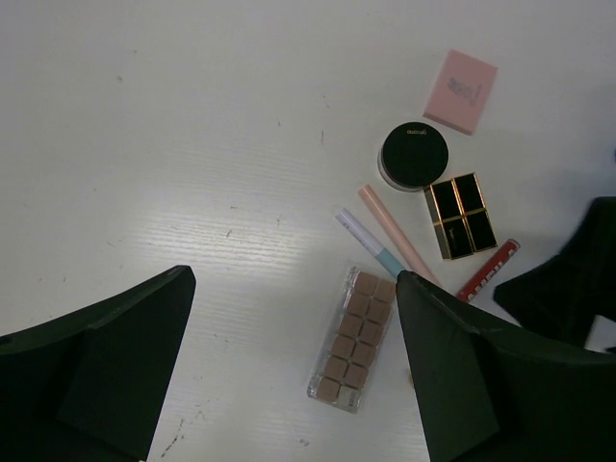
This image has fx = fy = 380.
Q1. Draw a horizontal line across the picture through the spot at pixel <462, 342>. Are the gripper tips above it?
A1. Yes.

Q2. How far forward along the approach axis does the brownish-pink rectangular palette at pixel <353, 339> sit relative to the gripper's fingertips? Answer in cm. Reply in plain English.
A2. For the fingertips to be even with the brownish-pink rectangular palette at pixel <353, 339>, the arm must advance 6.7 centimeters.

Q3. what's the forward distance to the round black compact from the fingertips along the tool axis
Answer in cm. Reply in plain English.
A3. To be level with the round black compact, the gripper must still advance 19.9 centimeters.

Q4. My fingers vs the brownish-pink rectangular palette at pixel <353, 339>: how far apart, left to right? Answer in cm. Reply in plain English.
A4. In the left-right direction, the brownish-pink rectangular palette at pixel <353, 339> is displaced from the claw by 4.8 centimeters right.

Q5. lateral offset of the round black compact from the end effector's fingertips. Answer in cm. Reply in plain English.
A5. The horizontal offset in the image from the tool tip to the round black compact is 10.3 centimeters right.

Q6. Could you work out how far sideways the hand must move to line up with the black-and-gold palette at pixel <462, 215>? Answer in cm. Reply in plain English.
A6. Measured sideways from the fingers, the position of the black-and-gold palette at pixel <462, 215> is 15.0 centimeters right.

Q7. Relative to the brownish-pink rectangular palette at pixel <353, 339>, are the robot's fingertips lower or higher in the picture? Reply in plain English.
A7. The robot's fingertips are higher in the picture.

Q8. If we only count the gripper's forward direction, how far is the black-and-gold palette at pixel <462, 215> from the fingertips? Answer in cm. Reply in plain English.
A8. The black-and-gold palette at pixel <462, 215> lies ahead of the gripper tips, along the gripper axis, by 15.8 centimeters.

